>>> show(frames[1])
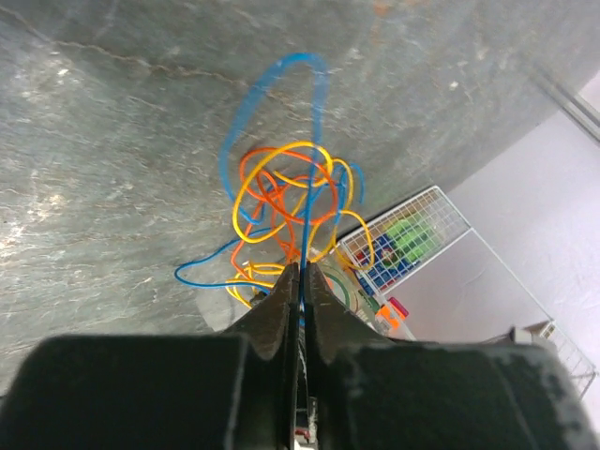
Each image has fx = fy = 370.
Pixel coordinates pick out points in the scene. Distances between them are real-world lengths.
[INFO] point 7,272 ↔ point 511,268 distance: 76.9 cm.
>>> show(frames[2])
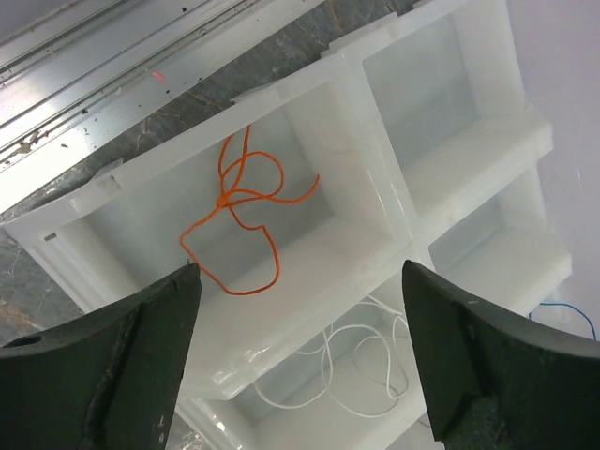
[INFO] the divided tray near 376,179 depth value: 21.1 cm.
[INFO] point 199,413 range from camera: 23.6 cm.
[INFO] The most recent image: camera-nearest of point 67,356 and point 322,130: Point 67,356.
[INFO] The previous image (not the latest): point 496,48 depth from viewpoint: 24.0 cm.
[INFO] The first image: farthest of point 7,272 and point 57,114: Point 7,272.
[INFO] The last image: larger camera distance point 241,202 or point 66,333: Point 241,202.
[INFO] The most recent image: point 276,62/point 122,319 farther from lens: Point 276,62.
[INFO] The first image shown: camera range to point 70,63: 8.6 cm.
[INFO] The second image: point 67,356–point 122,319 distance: 2.2 cm.
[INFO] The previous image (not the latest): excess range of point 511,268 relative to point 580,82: 13.4 cm.
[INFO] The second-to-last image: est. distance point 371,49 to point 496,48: 13.5 cm.
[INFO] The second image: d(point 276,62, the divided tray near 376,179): 11.1 cm.
